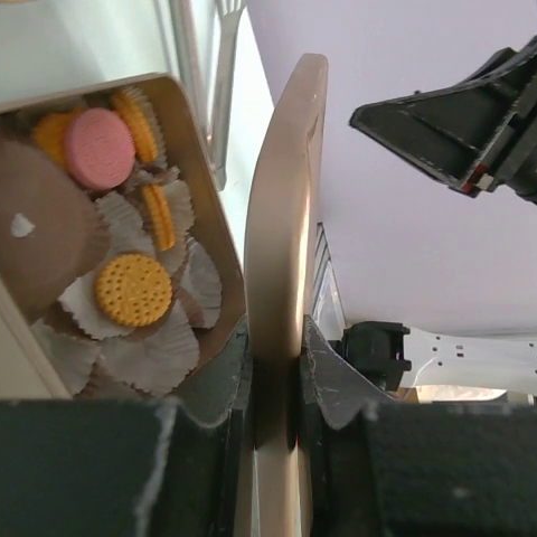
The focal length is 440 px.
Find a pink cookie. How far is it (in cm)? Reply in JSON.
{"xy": [97, 139], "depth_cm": 24.4}
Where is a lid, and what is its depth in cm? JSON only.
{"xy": [280, 245], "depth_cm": 9.1}
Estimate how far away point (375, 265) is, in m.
0.855
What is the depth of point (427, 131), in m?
0.280
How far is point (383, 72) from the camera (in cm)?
64.4
